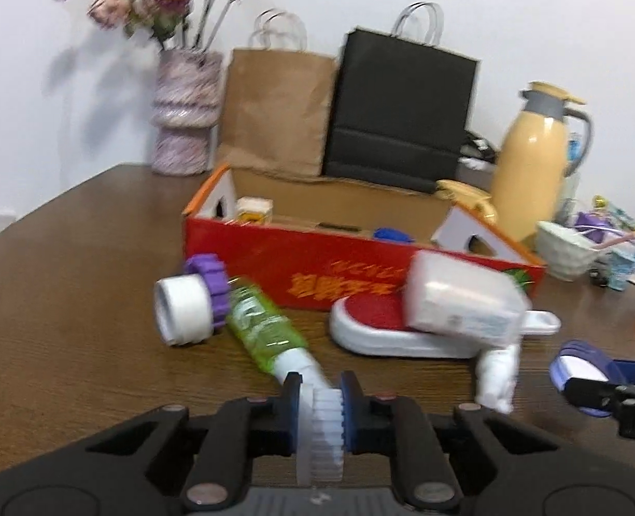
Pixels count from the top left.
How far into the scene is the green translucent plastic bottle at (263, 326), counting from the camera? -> Maybe 24.2 cm.
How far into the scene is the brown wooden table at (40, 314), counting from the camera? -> Maybe 24.6 cm.
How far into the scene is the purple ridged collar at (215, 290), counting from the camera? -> Maybe 24.8 cm.
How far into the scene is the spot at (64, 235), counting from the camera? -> Maybe 37.9 cm.
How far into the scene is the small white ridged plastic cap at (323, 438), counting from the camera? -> Maybe 11.5 cm.
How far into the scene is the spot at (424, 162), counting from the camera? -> Maybe 70.2 cm.
